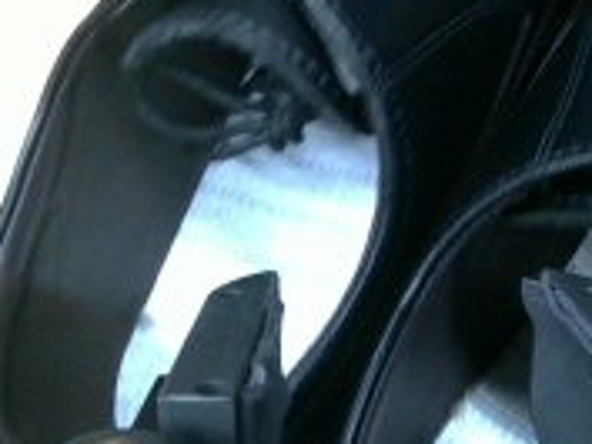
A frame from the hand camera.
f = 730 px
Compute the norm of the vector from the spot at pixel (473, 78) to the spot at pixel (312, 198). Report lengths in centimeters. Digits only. 8.0
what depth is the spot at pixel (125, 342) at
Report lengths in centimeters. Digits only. 21.8
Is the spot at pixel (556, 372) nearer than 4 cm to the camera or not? No.
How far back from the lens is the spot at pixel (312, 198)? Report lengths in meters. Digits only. 0.219
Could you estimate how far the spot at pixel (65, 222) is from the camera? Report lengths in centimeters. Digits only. 17.8
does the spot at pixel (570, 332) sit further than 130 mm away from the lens No.
